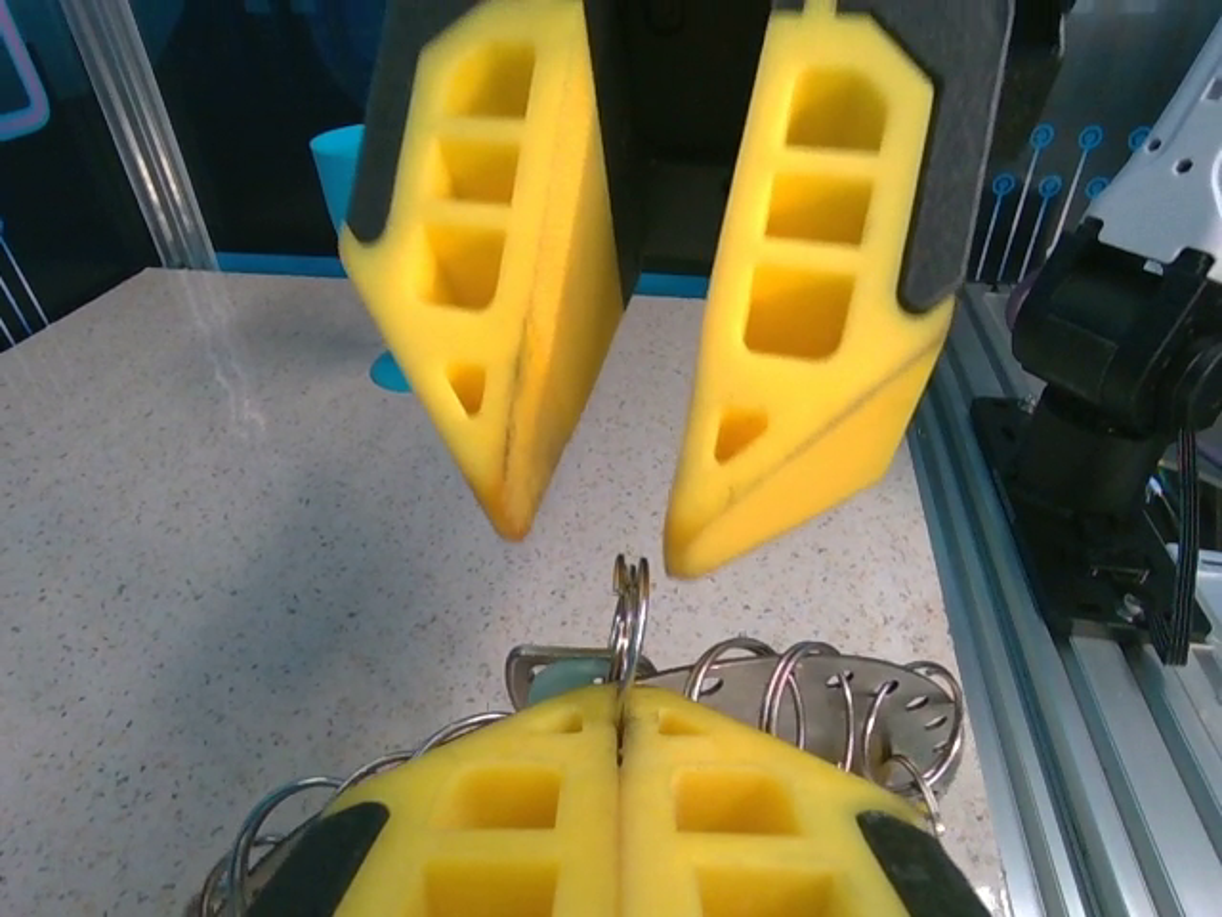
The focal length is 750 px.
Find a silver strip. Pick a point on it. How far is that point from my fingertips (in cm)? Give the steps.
Where the fingertips would meet: at (620, 730), depth: about 9.3 cm
Silver strip: at (104, 27), depth: about 64.9 cm
Forward = object depth - fingertip depth = 64.9 - 9.3 = 55.6 cm
Right of the fingertips: about -44.8 cm
Down from the fingertips: about -41.3 cm
Straight-line distance = sqrt(forward^2 + right^2 + down^2) = sqrt(55.6^2 + (-44.8)^2 + (-41.3)^2) = 82.5 cm
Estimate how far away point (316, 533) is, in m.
0.417
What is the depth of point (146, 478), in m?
0.461
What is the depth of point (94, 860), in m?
0.274
